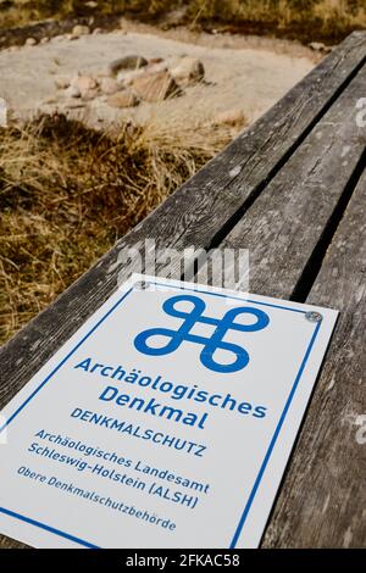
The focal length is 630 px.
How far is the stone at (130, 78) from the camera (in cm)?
606.6
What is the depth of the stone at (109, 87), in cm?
587.9
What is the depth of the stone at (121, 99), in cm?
523.8
